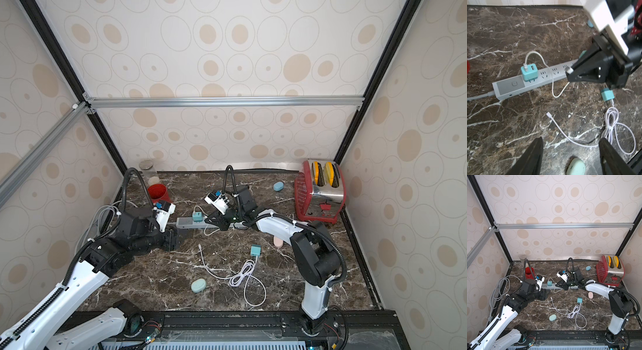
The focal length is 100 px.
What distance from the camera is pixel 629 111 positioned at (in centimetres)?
37.3

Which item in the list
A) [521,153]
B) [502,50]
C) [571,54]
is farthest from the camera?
[571,54]

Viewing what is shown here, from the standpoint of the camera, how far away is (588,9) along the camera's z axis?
115 mm

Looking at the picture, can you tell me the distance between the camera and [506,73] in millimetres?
348

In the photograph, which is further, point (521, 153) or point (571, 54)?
point (571, 54)

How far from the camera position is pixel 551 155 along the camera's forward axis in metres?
0.28

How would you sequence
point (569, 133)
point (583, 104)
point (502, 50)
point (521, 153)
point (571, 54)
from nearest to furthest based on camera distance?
point (521, 153) → point (569, 133) → point (583, 104) → point (502, 50) → point (571, 54)

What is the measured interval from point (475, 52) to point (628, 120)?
0.59m

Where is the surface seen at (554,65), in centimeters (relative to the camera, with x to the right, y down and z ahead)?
(0.0, -7.2, 35.1)

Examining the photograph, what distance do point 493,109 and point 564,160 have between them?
0.24 metres

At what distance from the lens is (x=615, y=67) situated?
154 mm

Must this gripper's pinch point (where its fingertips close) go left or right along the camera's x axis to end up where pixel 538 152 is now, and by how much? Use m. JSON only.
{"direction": "left", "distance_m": 0.028}

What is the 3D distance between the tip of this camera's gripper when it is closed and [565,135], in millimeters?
225

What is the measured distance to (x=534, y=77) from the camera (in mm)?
309

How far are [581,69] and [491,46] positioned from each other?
342 millimetres

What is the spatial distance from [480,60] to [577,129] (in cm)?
37.3

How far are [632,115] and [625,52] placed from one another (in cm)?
35.3

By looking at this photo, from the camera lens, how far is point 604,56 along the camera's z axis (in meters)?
0.15

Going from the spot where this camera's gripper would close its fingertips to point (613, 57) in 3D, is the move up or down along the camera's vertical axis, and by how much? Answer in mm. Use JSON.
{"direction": "up", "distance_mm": 97}

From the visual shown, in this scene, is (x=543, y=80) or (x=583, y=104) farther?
(x=583, y=104)

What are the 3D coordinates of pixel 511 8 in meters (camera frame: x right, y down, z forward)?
(-0.179, -0.319, 0.453)

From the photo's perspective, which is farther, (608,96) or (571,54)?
(571,54)

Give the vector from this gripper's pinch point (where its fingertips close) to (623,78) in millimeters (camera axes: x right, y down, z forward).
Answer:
(100, -65, 56)

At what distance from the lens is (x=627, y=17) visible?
109 millimetres

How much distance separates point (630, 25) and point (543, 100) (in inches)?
11.14

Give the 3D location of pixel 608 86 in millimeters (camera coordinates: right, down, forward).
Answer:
(110, -3, 184)

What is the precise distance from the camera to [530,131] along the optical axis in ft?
0.98
